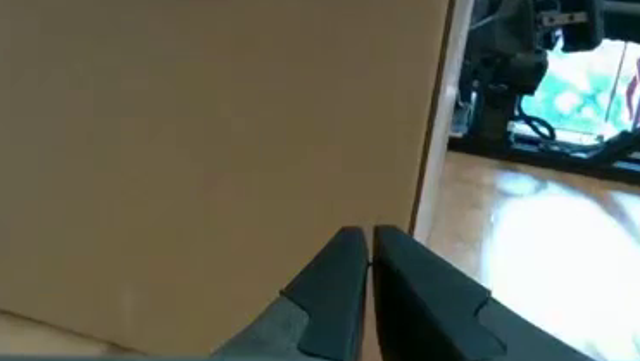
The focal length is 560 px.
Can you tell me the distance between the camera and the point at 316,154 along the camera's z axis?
267 millimetres

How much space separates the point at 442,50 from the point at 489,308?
0.602 feet

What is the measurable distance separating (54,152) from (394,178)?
0.19 m

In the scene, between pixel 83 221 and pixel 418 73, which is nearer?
pixel 418 73

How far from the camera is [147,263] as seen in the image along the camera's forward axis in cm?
31.6

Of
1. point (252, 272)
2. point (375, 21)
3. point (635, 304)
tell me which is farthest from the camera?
point (635, 304)

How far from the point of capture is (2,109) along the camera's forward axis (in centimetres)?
30.2

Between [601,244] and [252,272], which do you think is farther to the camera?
[601,244]

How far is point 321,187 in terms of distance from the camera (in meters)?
0.27

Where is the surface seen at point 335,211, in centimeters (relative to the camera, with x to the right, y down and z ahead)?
(0.7, 1.5, 27.5)

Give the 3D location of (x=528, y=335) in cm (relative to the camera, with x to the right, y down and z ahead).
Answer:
(2.4, 1.8, 6.5)

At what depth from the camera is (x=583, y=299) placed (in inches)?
18.59

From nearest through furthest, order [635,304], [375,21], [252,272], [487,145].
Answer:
[375,21], [252,272], [635,304], [487,145]

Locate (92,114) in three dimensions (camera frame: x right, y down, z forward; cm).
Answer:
(-11.9, -3.4, 28.9)

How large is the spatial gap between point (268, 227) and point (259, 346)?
22.5 centimetres

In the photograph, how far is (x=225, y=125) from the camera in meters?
0.27

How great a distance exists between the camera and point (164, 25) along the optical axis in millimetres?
261

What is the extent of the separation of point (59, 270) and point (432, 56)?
250mm

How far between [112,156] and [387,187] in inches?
5.73

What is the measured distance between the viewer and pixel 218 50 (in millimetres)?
259

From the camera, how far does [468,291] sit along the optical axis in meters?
0.08

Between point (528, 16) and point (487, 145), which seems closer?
point (528, 16)

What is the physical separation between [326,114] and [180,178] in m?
0.09
